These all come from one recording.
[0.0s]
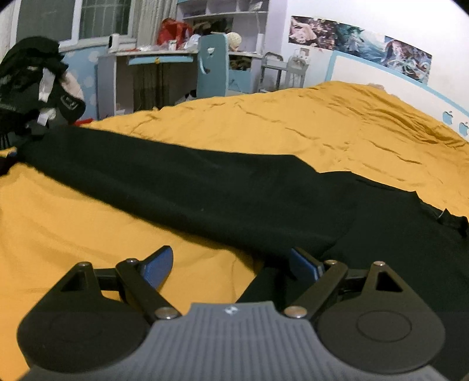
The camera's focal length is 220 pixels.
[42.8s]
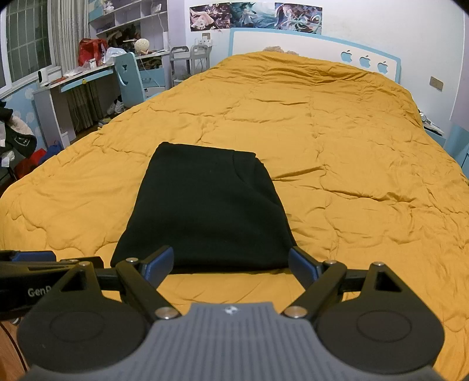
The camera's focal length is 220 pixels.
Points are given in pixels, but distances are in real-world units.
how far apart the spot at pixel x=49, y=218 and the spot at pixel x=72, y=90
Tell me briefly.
Close to 2.510 m.

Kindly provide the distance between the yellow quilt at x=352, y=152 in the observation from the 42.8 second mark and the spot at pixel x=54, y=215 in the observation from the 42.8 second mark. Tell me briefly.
Close to 0.795 m.

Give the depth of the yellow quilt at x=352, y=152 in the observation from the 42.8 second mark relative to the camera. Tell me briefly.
It's roughly 0.607 m from the lens.

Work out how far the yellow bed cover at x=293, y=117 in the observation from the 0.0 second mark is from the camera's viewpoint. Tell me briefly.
I'd estimate 0.611 m.

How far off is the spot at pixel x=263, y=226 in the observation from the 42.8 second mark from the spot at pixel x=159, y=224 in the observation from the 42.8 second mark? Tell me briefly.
Roughly 0.162 m in a straight line.

